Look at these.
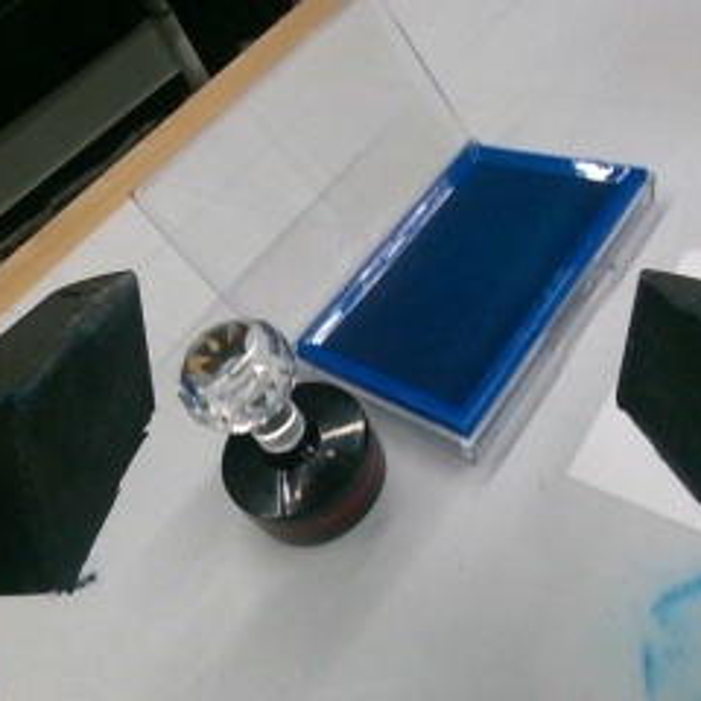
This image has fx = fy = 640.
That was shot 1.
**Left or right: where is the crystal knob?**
left

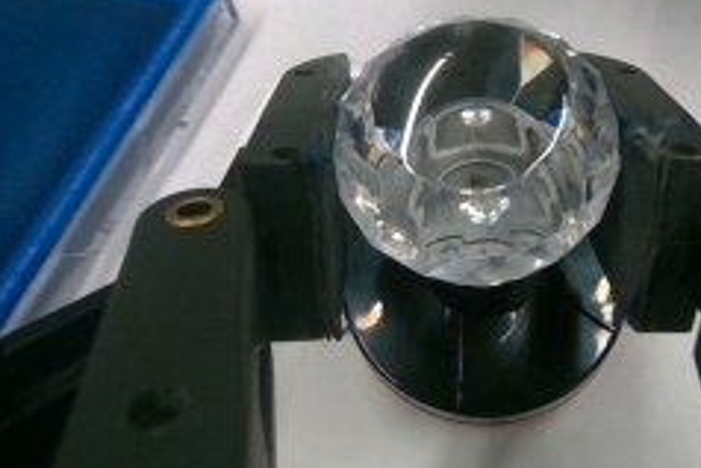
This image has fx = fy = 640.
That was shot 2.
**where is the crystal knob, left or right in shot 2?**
right

